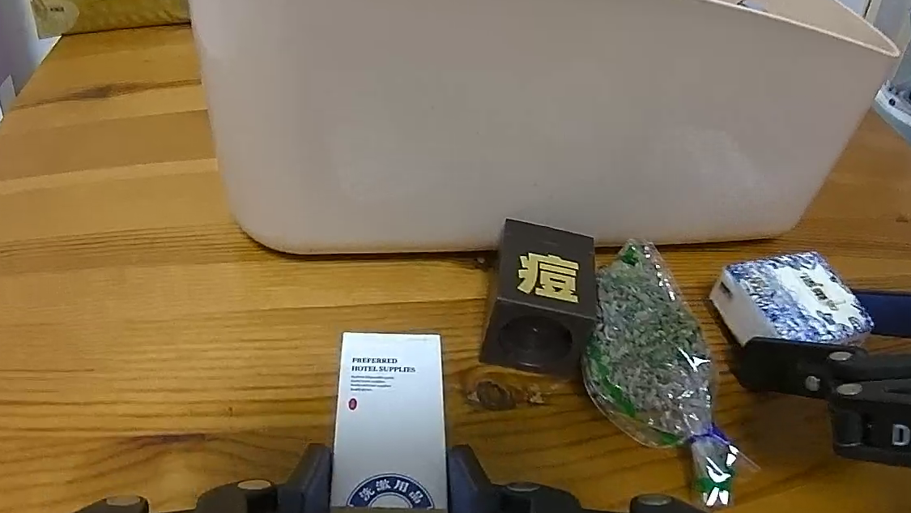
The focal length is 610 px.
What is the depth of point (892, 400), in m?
0.114
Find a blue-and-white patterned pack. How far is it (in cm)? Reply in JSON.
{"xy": [787, 295], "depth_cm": 19.6}
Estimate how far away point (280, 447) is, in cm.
17.6
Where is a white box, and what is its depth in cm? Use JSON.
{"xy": [391, 463], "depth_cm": 14.9}
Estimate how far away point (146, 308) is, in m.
0.207
